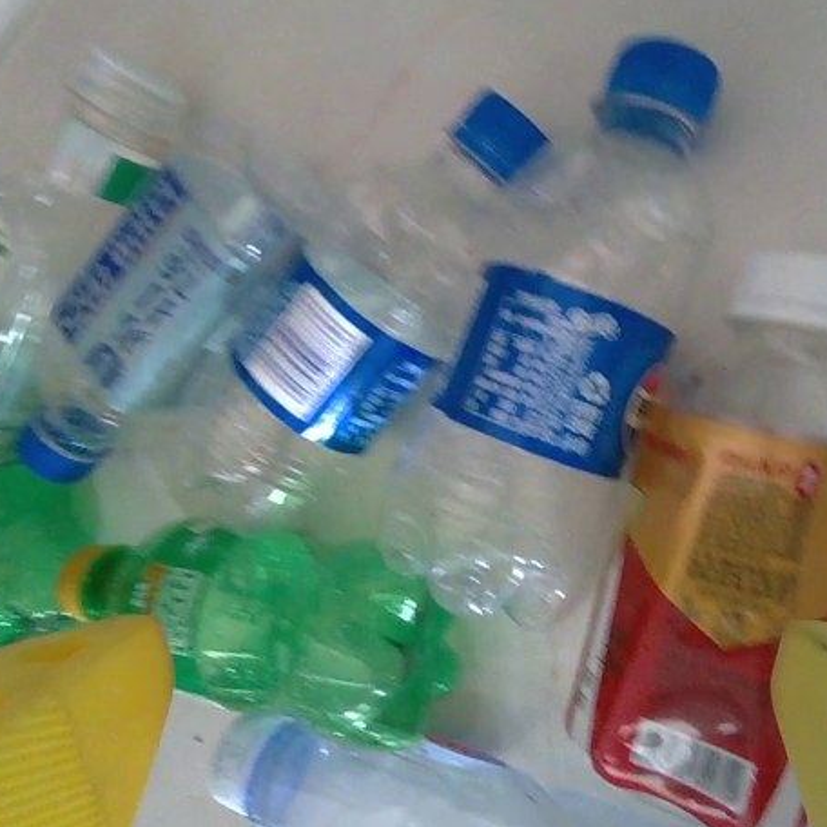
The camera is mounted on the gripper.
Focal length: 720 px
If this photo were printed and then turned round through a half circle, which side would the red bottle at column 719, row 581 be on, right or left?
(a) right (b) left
b
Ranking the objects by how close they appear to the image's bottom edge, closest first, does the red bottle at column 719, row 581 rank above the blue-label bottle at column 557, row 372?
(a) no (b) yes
b
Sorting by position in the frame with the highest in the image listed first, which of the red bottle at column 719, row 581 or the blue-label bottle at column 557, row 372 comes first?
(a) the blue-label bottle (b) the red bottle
a
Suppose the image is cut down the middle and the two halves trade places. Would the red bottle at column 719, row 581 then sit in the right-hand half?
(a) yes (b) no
b
